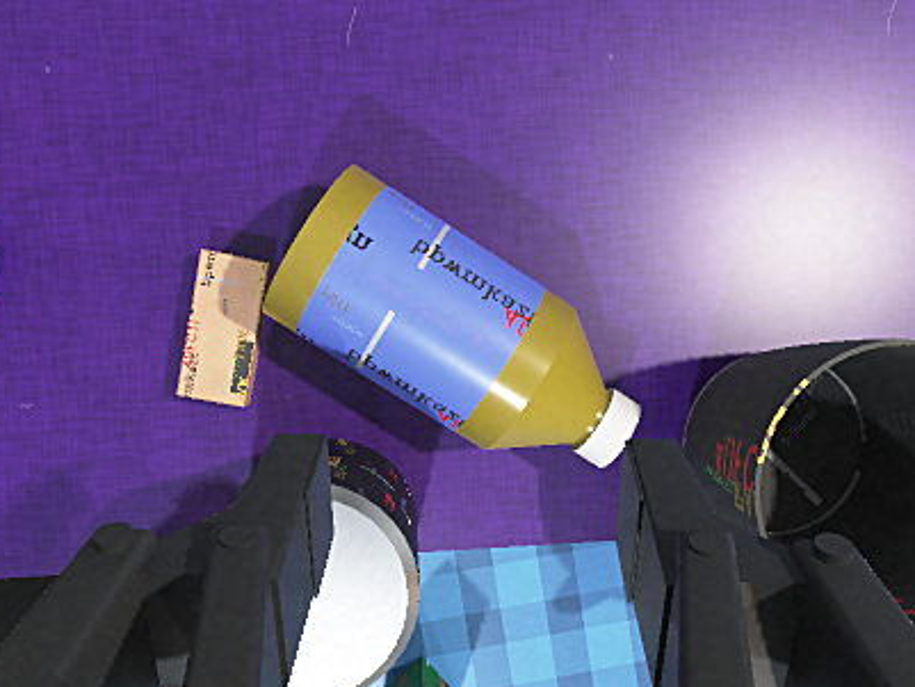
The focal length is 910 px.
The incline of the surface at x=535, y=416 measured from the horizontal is 41°.
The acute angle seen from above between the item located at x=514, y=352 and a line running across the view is 32°.
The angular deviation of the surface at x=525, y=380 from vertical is 87°.
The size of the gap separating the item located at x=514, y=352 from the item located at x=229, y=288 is 0.6 centimeters.
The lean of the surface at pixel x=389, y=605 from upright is 90°.
